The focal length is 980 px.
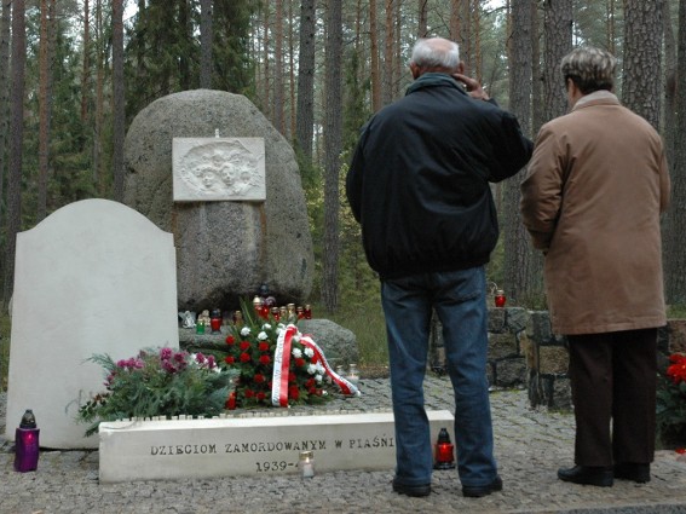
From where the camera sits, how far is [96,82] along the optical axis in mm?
34298

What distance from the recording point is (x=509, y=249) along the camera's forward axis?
661 inches

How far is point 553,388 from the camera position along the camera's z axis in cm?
764

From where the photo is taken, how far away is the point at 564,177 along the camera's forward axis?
4659 mm

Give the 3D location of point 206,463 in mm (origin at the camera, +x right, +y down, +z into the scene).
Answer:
(-718, 1087, 5137)

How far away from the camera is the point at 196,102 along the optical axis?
1065cm

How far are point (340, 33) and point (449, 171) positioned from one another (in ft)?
52.2

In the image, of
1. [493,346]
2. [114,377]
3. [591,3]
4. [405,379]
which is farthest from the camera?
[591,3]

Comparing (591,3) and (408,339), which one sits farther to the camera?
(591,3)

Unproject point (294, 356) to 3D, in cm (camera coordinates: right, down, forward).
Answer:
(-40, 82, 814)

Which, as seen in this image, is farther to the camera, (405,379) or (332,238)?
(332,238)

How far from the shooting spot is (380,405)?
315 inches

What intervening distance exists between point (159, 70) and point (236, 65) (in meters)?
1.77

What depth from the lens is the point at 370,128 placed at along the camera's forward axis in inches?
180

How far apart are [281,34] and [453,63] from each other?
31469 millimetres

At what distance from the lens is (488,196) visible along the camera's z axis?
14.8 feet

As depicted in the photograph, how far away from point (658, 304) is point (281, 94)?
105ft

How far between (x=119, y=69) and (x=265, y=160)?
1069 cm

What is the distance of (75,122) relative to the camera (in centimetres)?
3110

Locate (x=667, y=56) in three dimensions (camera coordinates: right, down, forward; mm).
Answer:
(6713, -4159, 20412)

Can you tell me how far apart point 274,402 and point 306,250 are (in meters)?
3.43

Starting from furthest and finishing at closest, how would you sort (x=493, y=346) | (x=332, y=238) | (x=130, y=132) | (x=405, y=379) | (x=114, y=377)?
(x=332, y=238) > (x=130, y=132) > (x=493, y=346) > (x=114, y=377) > (x=405, y=379)

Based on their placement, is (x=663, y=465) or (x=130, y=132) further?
(x=130, y=132)
